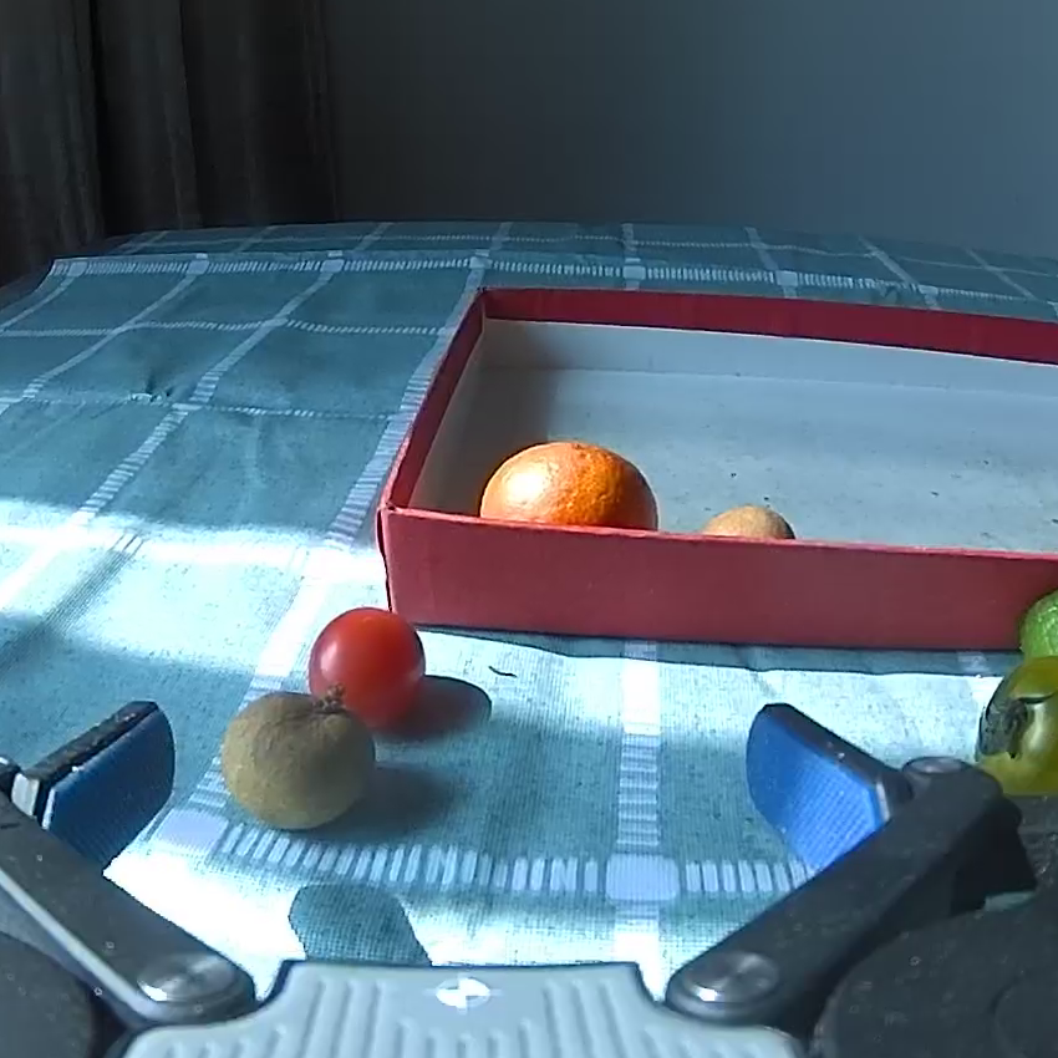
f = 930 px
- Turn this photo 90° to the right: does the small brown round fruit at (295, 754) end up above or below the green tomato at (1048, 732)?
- above
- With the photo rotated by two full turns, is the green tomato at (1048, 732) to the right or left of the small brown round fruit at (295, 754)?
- right
